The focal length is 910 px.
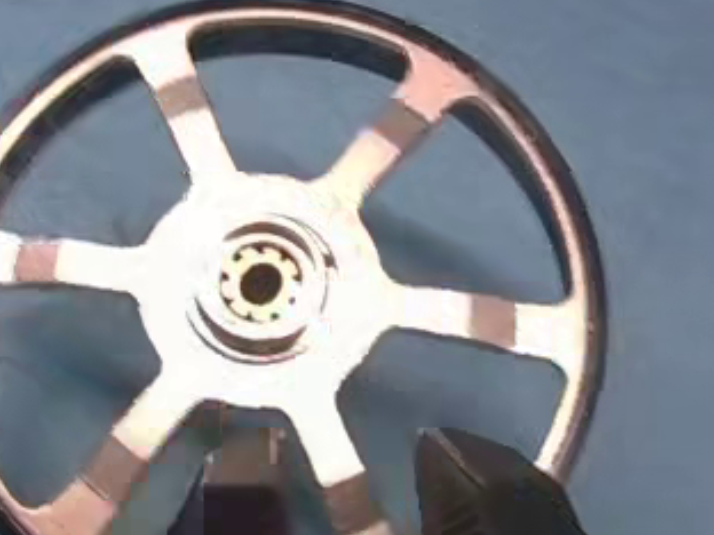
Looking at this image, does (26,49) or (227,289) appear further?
(26,49)

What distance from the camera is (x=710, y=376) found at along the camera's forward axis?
0.540 feet

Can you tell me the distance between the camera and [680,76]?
218 mm

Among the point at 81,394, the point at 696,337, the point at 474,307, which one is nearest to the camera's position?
the point at 474,307

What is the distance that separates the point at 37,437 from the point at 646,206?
0.13 metres

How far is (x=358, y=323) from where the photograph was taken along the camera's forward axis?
0.353 ft

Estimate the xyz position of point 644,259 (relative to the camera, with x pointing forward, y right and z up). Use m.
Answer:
(0.179, 0.054, 0.001)

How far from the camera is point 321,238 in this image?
0.11m

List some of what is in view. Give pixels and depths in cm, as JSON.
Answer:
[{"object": "spoked rotor", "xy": [264, 289], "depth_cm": 10.7}]

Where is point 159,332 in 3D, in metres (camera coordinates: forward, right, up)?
(0.106, -0.024, -0.008)

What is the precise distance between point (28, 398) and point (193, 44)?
0.195 feet

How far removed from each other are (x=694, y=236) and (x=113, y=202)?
11.3cm

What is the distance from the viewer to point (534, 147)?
11.6 centimetres

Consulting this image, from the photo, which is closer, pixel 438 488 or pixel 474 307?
pixel 438 488

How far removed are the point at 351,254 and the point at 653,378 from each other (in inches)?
3.00

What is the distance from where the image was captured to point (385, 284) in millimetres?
110

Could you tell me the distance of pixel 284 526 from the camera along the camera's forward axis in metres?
0.08

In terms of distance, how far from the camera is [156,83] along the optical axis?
0.11 meters
